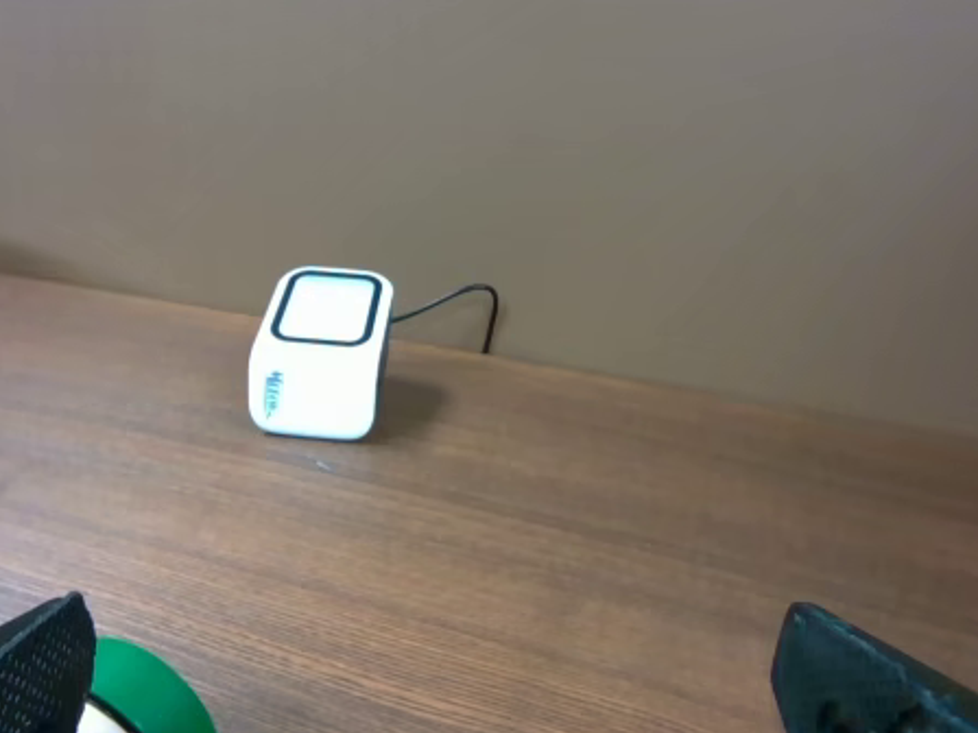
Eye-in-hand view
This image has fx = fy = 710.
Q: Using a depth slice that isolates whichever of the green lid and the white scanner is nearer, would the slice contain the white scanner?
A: No
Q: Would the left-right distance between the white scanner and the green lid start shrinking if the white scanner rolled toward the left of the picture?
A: Yes
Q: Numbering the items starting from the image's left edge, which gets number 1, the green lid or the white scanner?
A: The green lid
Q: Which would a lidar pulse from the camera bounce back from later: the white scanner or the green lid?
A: The white scanner
